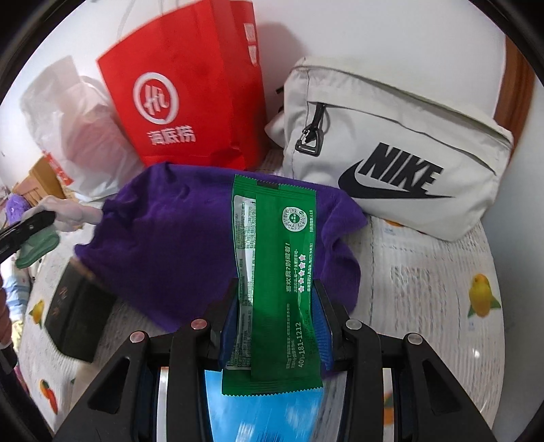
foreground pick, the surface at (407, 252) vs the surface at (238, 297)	surface at (238, 297)
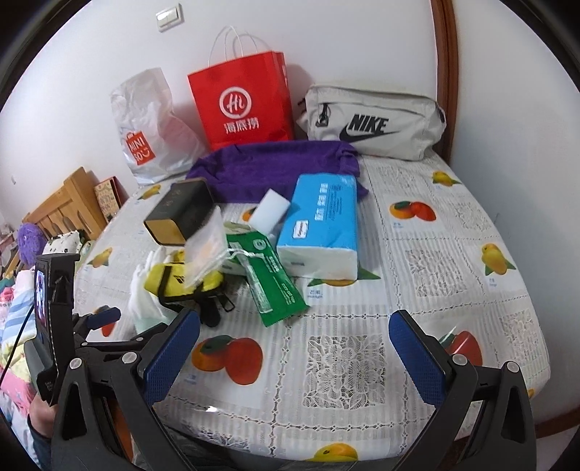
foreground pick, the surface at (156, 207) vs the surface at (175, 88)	surface at (156, 207)
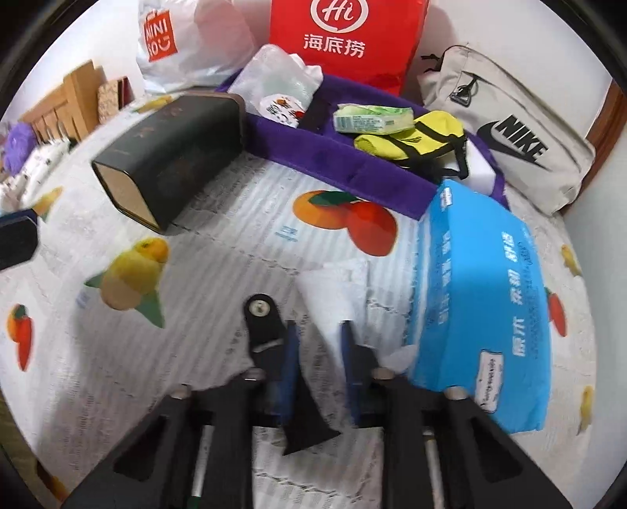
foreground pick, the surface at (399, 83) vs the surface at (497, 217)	surface at (497, 217)
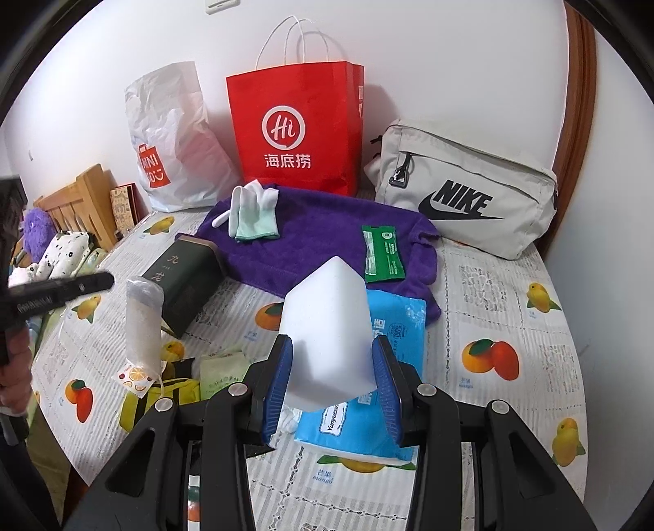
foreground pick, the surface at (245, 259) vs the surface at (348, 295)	surface at (348, 295)
